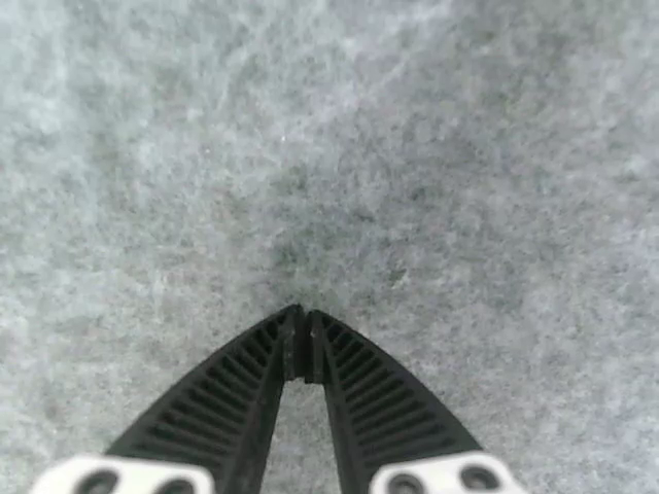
[INFO] camera depth of pixel (228, 22): 11.0 cm
[INFO] estimated depth of pixel (100, 24): 10.8 cm
[INFO] pixel (445, 175) depth: 12.2 cm
[INFO] pixel (22, 284) depth: 11.9 cm
